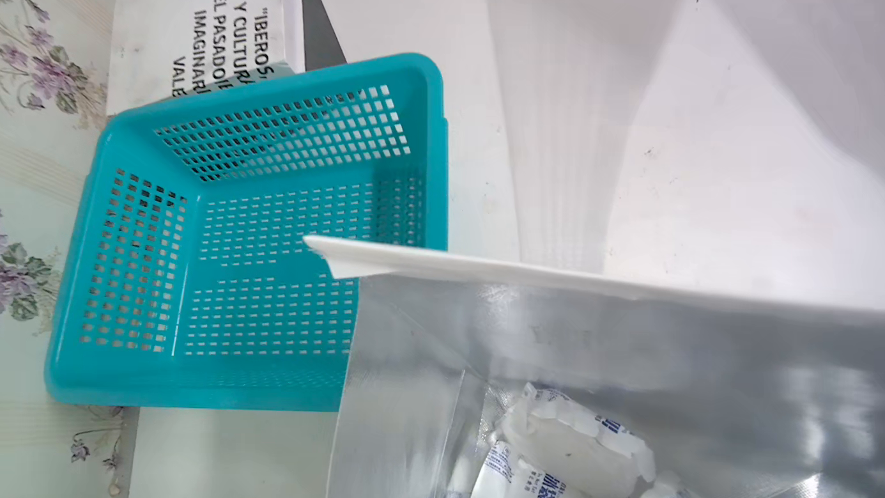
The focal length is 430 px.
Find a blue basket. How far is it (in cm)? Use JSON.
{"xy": [204, 314], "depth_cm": 46.6}
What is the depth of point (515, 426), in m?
0.33
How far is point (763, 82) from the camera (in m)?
0.37
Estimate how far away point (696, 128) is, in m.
0.38
